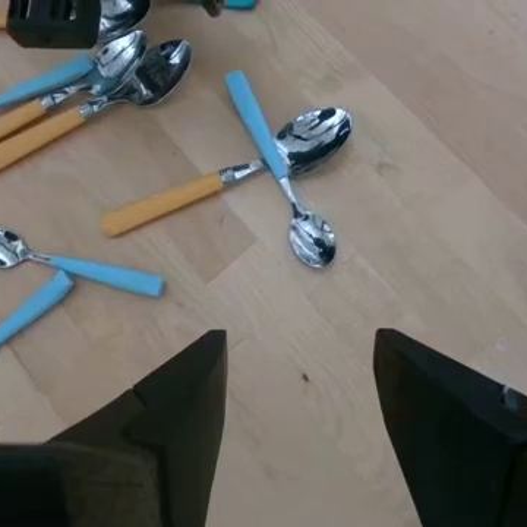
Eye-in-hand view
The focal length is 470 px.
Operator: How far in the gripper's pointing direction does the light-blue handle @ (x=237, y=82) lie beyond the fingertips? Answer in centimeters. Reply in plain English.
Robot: Roughly 26.8 centimetres.
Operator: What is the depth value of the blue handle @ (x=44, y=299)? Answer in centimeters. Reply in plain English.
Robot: Estimated at 33.6 centimetres.
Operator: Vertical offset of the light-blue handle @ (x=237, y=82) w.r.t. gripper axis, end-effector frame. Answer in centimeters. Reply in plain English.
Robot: Approximately 6.0 centimetres up.
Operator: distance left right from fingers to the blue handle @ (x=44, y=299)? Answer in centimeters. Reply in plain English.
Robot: 16.1 centimetres left or so.
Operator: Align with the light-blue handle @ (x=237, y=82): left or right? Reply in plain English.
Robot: Left, judging by the image.
